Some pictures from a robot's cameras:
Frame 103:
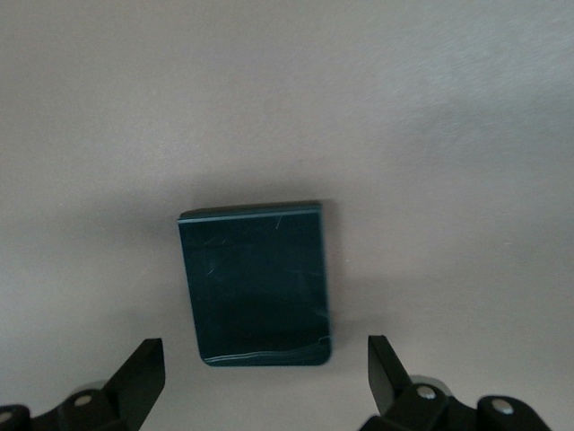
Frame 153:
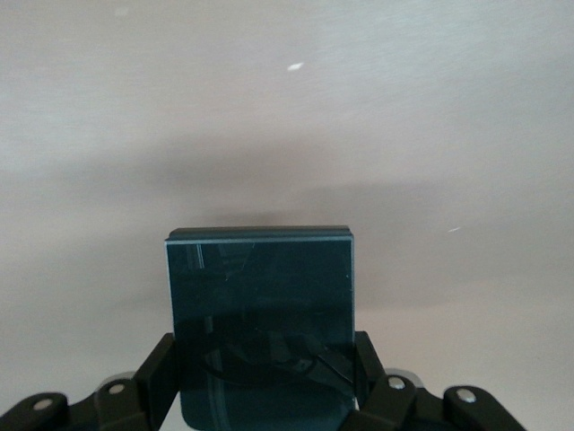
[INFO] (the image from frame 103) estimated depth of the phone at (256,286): 171mm.
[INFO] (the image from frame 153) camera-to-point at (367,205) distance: 213mm.
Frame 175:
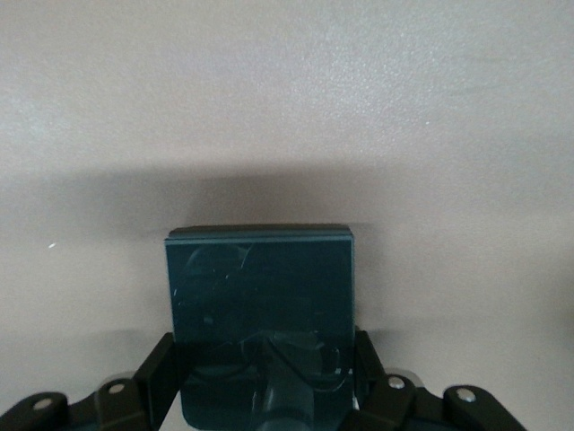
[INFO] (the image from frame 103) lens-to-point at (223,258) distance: 169mm.
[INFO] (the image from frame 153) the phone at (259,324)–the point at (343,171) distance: 111mm.
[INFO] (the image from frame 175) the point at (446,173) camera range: 133mm.
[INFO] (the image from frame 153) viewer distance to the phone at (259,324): 130mm.
